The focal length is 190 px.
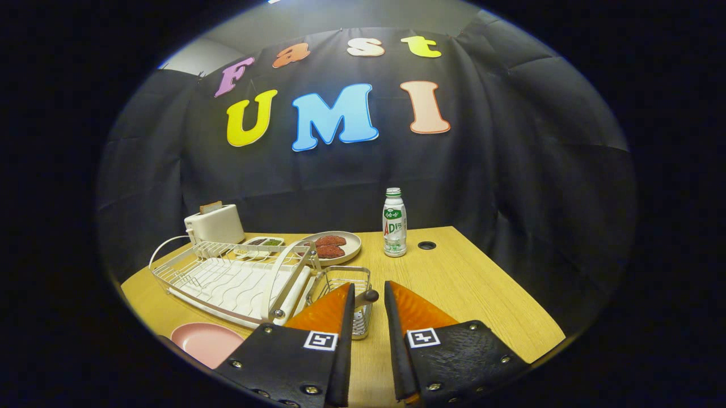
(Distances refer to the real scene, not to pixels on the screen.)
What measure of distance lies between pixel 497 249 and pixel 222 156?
4.509 ft

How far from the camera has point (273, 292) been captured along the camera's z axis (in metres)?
0.31

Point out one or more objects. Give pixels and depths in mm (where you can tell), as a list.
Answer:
- wood-grain table (465,283): 313 mm
- plate (205,341)
- wire basket (362,324)
- spoon (367,296)
- white wire dish rack (227,277)
- white toaster (215,224): 460 mm

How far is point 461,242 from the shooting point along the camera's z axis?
20.25 inches

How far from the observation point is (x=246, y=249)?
1.285 ft

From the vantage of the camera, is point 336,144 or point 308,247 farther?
point 336,144

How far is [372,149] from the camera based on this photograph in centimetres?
64.7

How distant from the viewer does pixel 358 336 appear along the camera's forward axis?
0.19 metres

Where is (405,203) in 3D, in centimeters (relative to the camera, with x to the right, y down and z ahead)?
(13.9, -3.3, 68.7)

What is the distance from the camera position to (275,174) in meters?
0.68

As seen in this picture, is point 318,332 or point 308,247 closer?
point 318,332

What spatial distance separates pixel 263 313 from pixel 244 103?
98.6 cm

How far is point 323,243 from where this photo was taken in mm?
552

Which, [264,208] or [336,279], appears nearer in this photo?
[336,279]

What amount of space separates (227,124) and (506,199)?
133.3cm

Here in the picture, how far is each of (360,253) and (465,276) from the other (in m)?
0.30

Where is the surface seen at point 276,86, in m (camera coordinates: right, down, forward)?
(-0.426, -0.663, 0.583)

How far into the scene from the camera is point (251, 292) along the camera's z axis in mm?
301
